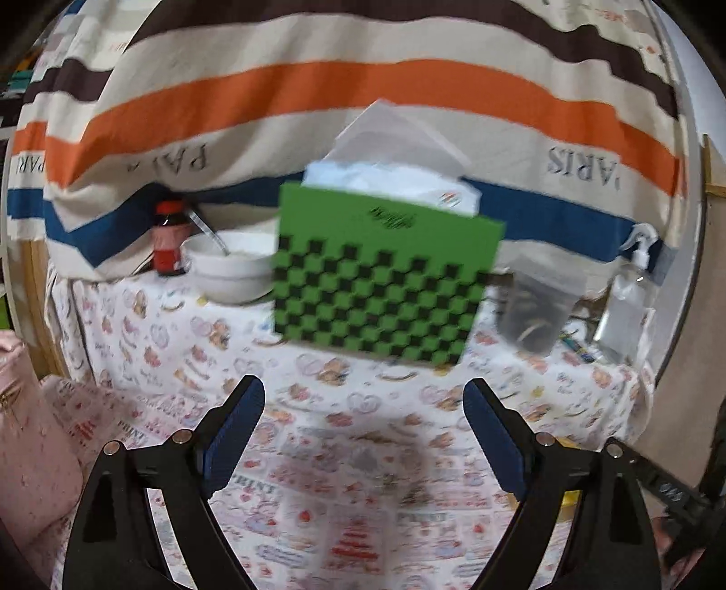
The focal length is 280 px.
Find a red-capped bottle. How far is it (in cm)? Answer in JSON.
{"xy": [172, 228], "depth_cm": 28.5}
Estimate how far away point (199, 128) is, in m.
0.212
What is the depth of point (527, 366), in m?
0.261
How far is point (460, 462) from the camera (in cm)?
28.7
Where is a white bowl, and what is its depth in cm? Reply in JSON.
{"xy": [240, 277], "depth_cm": 24.3}
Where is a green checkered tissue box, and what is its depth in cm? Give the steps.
Position in the image: (384, 277)
Edge pixels: (274, 258), (482, 295)
Span in pixels = √((482 − 274)² + (295 − 258)²) = 211 px
Actual span ≈ 17.0 cm
Distance from the camera = focal length × actual span / span in pixels = 280 × 17.0 / 211 = 22.6 cm
